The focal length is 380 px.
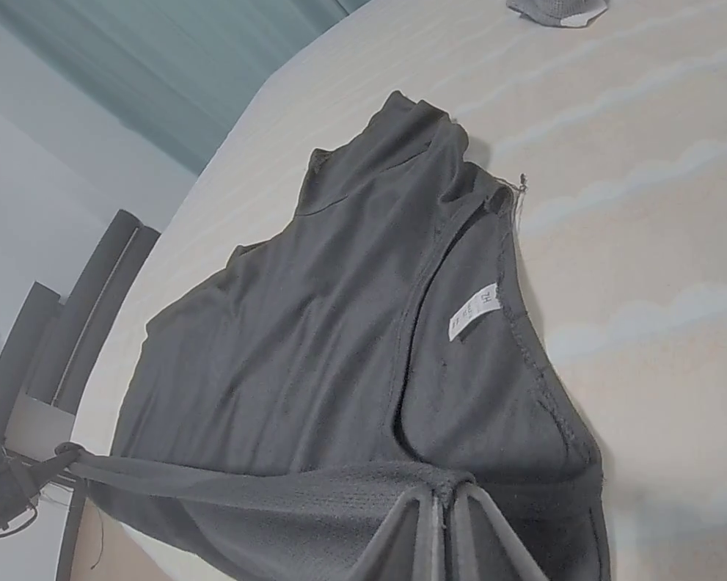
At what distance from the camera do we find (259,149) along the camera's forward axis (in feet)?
2.380

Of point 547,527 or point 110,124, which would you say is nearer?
point 547,527

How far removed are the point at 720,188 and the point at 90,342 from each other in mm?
2477

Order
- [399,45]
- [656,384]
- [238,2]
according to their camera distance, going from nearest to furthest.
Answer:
1. [656,384]
2. [399,45]
3. [238,2]

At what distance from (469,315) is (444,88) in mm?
271

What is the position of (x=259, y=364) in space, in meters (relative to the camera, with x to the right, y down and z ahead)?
(-0.081, 0.056, 0.290)

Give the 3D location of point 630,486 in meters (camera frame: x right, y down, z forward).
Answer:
(0.092, 0.071, 0.104)

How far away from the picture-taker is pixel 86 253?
6.697 feet

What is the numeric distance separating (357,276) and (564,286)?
13.1 centimetres

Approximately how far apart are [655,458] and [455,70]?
38.2 centimetres

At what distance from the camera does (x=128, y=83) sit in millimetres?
1902

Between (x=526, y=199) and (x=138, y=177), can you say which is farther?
(x=138, y=177)

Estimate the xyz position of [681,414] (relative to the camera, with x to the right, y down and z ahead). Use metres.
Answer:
(0.112, 0.045, 0.102)

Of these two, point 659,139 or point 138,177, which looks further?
point 138,177

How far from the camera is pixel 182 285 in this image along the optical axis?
59.4 centimetres

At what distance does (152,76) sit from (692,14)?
2389 millimetres

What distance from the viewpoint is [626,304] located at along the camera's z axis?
13.7 centimetres

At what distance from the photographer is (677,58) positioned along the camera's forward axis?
0.556ft

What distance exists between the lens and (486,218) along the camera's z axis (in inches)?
8.40

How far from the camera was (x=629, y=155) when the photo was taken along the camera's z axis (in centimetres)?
16.7

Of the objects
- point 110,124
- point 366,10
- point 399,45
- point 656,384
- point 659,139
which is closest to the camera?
point 656,384

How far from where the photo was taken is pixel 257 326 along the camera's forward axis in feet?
1.049
